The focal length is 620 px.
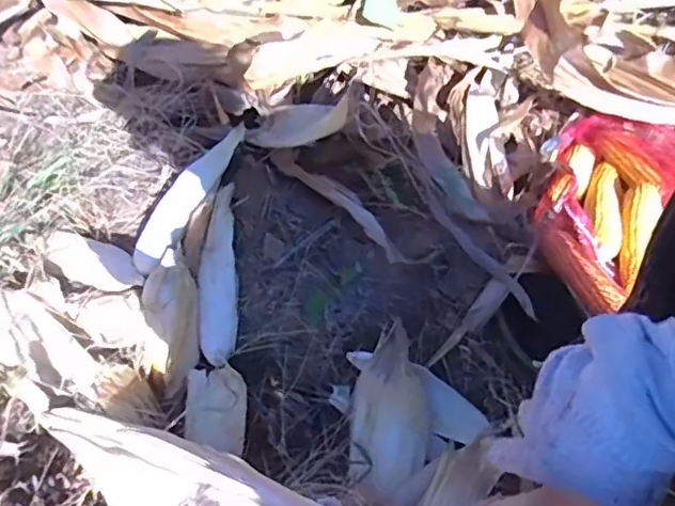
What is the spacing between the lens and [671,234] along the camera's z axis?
1.537ft

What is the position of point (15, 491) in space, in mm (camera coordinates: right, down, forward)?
(-375, 278, 729)

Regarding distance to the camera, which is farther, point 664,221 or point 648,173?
point 648,173

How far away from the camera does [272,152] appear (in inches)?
40.93

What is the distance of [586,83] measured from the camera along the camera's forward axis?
0.921 m

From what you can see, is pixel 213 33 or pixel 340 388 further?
pixel 213 33

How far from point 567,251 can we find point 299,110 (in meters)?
0.480

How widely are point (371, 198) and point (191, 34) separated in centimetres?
46.3

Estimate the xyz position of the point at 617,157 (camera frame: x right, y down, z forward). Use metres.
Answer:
(0.425, -0.145, 0.947)

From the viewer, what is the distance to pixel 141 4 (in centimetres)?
107.6

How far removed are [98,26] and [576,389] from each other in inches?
38.20

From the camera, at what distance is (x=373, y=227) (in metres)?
0.895

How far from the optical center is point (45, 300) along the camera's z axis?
82.3 cm

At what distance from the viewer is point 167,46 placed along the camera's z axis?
1036 mm

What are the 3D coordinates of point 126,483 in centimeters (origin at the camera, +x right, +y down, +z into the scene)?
(-12.6, 13.7, 37.3)

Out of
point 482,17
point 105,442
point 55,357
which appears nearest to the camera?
point 105,442

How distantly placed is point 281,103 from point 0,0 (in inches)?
19.01

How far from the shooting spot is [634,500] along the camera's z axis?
367mm

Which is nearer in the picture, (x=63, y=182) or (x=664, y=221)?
(x=664, y=221)

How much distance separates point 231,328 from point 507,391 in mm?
362

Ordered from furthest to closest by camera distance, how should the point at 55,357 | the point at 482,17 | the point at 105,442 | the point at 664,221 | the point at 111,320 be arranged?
the point at 482,17, the point at 111,320, the point at 55,357, the point at 664,221, the point at 105,442

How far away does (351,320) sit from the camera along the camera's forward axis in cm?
85.5

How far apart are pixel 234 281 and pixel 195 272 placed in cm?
5.4
